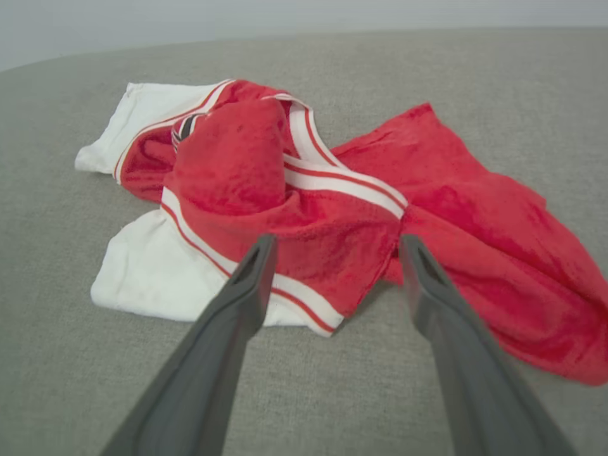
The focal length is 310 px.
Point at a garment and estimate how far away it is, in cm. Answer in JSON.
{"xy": [214, 149], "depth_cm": 16.4}
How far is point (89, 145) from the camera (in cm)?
29.1
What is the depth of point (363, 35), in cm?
36.6
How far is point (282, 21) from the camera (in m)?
0.538
